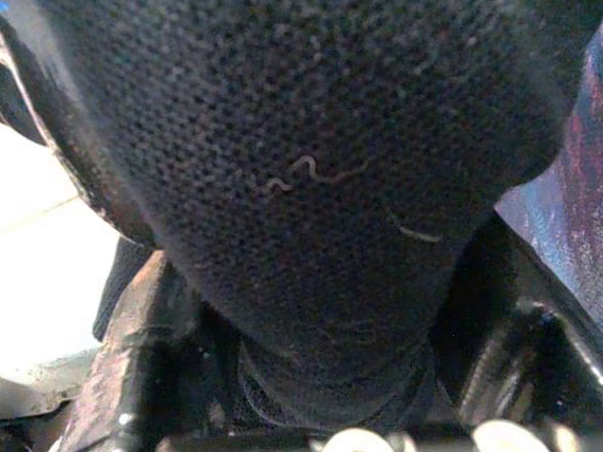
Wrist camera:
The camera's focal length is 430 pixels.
The depth of point 155,337 is 57 millimeters.
The camera sees point 297,412 at a depth of 76 millimeters.
In this photo, of point 435,313 and point 584,281, the one closer to the camera is point 435,313.
